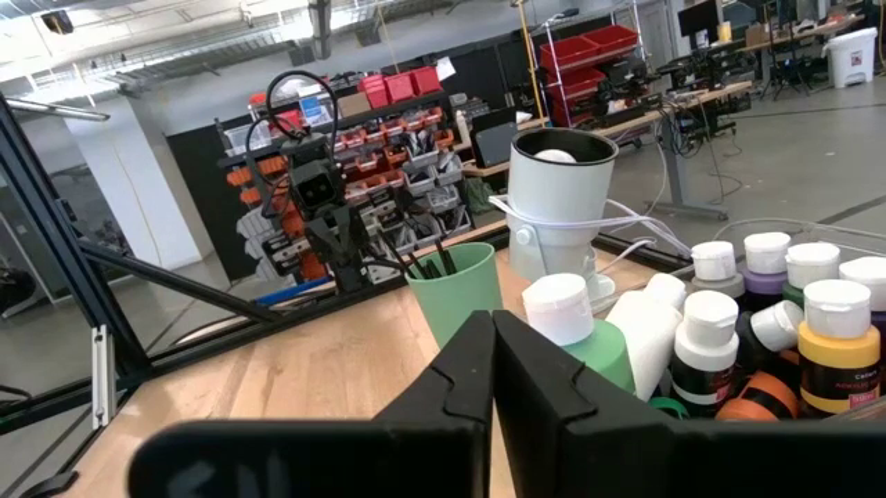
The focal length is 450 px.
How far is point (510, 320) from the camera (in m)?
0.099
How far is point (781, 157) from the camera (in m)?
3.478
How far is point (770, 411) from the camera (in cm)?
26.4
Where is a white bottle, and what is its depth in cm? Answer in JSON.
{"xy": [706, 340], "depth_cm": 26.7}
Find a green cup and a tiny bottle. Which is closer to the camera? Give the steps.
Green cup: pixel (463, 292), depth ≈ 38.9 cm
Tiny bottle: pixel (764, 274), depth ≈ 30.7 cm
Depths: 30.7 < 38.9
Closer: tiny bottle
